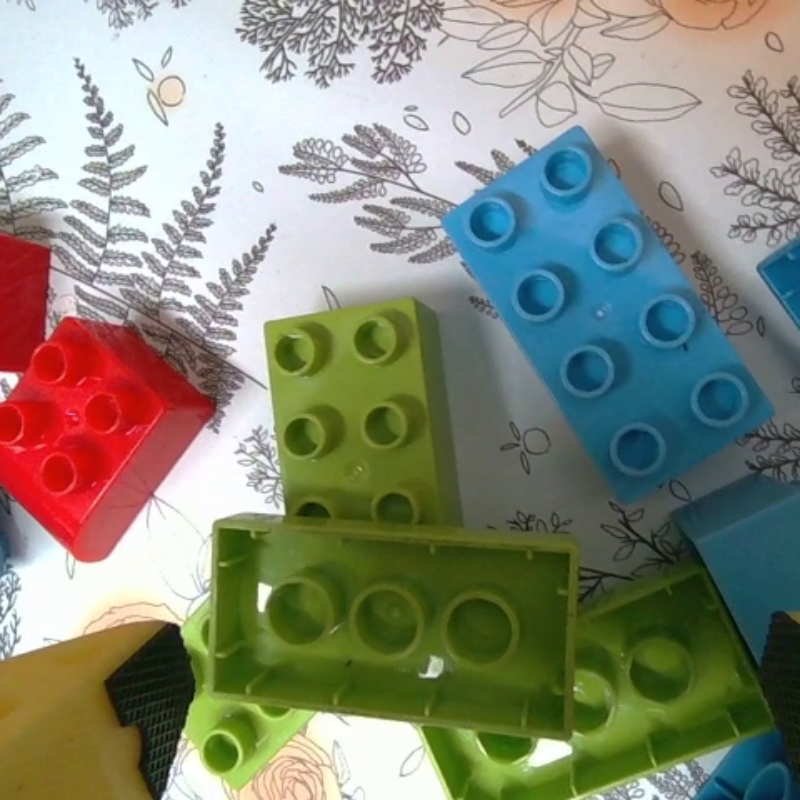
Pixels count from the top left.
> how far do I still have to push forward to be even with the studs-up light green brick at 360,409
Report lengths in metres. Round it.
About 0.04 m.
> How close are the fingertips to the red brick at 89,434, distance-wise, in metres? Round it.
About 0.10 m.
> Fingertips to the blue eight-stud brick at 605,342, what's the distance, in metres? Round it.
About 0.06 m.
> How far back from the lens is the upturned light green brick at 394,625, in metres? Round it.
About 0.11 m.
